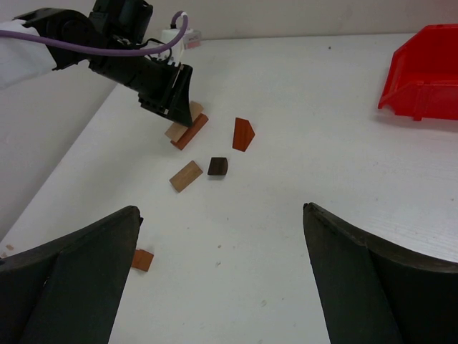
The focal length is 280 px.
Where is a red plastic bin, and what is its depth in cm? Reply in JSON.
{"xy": [420, 89], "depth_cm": 37.5}
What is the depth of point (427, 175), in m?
0.384
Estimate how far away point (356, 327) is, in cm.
8.6
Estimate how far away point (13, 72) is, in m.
0.332
